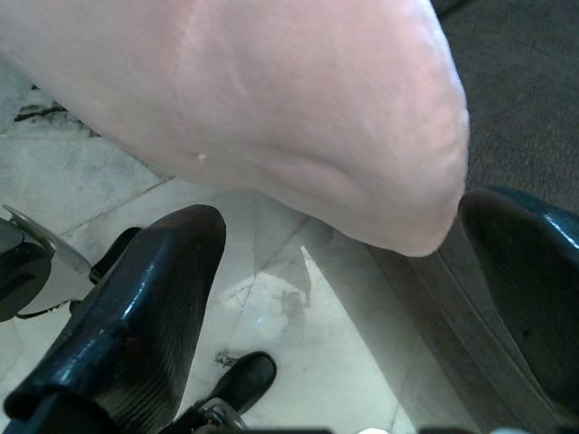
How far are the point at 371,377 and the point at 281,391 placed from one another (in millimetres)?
154

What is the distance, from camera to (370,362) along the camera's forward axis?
0.617 metres

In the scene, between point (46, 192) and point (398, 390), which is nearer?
point (398, 390)

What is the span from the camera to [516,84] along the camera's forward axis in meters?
0.256

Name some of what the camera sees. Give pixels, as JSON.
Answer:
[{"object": "pillow", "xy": [272, 108]}]

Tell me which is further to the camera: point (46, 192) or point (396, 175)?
point (46, 192)

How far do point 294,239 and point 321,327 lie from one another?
6.51 inches

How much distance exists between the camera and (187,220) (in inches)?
3.16

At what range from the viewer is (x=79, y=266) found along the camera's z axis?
1.510 feet

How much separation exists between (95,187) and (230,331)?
0.384 meters

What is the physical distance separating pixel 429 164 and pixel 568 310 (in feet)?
0.165

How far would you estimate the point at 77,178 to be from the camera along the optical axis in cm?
71.0

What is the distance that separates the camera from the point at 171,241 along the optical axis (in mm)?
71

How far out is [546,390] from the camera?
72 millimetres

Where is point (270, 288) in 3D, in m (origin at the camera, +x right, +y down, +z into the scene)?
(-0.033, 0.142, 0.653)

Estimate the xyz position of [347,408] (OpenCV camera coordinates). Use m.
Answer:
(0.100, 0.332, 0.600)

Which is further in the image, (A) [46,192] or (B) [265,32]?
(A) [46,192]

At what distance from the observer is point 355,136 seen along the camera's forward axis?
0.342 feet
